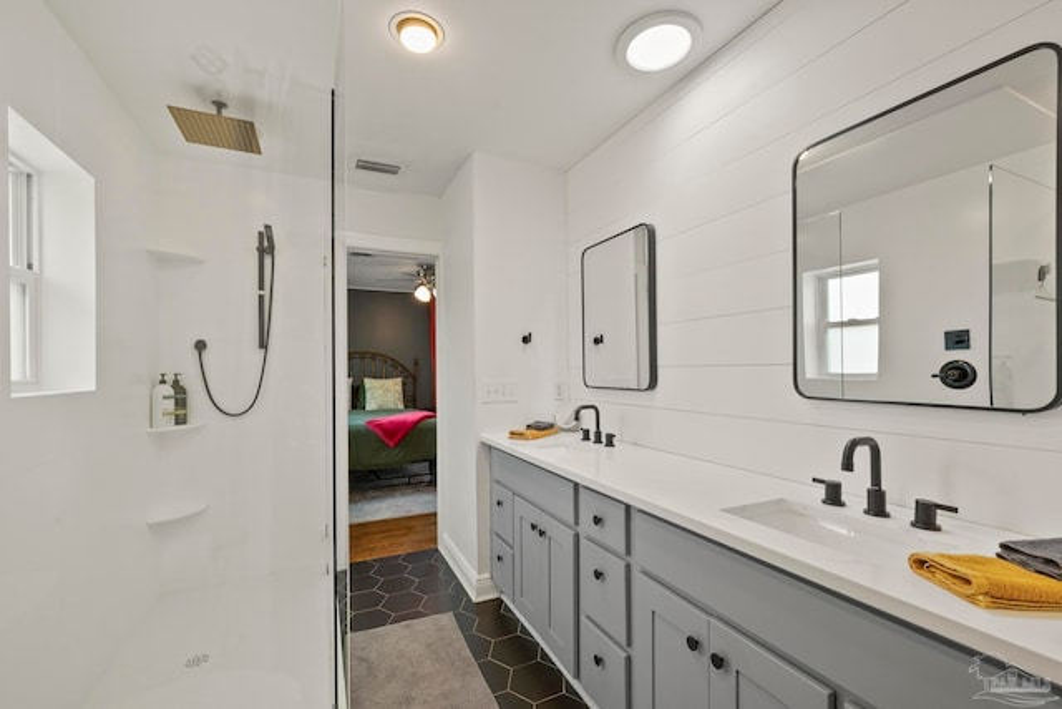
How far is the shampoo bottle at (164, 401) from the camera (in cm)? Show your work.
Edge pixels: (163, 373), (162, 428)
Real size ≈ 16.5 cm
Apparent size = √((163 − 162)² + (428 − 373)²) = 55 px
Focal length ≈ 440 px
Distance from the camera = focal length × real size ÷ apparent size = 440 × 16.5 ÷ 55 = 132.0 cm
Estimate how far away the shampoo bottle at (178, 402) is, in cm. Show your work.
Edge pixels: (178, 373), (182, 425)
Real size ≈ 16.3 cm
Apparent size = √((182 − 178)² + (425 − 373)²) = 52 px
Distance from the camera = focal length × real size ÷ apparent size = 440 × 16.3 ÷ 52 = 137.9 cm
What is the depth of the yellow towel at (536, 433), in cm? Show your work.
Edge pixels: (507, 435), (558, 432)
Real size ≈ 26.8 cm
Apparent size = √((558 − 507)² + (435 − 432)²) = 51 px
Distance from the camera = focal length × real size ÷ apparent size = 440 × 26.8 ÷ 51 = 231.2 cm
